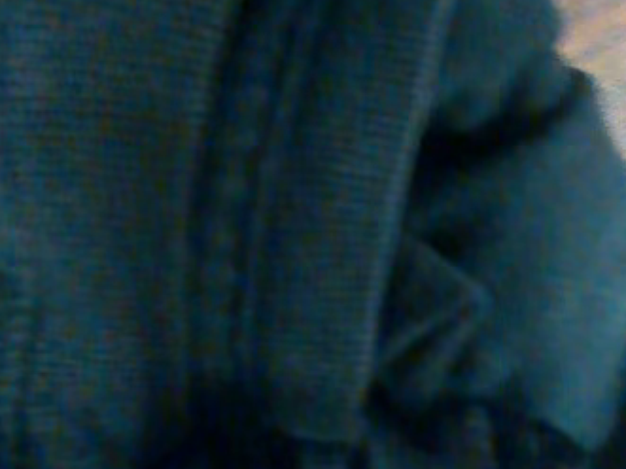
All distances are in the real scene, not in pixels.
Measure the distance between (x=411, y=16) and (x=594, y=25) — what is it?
42 mm

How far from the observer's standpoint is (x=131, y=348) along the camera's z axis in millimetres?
84

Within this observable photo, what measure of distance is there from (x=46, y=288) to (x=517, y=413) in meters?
0.070

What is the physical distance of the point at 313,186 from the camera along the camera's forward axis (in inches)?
3.28

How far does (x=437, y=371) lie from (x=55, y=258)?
56mm

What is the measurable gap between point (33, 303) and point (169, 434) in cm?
2.5

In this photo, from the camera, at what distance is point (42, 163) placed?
82 mm

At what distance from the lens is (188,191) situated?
8.5 centimetres

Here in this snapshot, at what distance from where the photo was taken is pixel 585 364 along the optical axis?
0.311 ft

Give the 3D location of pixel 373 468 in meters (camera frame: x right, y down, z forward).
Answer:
(0.008, 0.032, 0.083)

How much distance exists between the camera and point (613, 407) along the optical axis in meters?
0.099

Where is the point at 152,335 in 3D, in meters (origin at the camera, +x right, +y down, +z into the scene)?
(-0.021, 0.014, 0.085)

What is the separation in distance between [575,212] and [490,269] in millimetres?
18

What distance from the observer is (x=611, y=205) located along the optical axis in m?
0.099

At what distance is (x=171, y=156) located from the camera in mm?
84

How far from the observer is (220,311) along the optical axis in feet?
0.281

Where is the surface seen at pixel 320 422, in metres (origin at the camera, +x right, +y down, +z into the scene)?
(0.001, 0.026, 0.085)

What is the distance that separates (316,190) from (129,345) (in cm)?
3.2
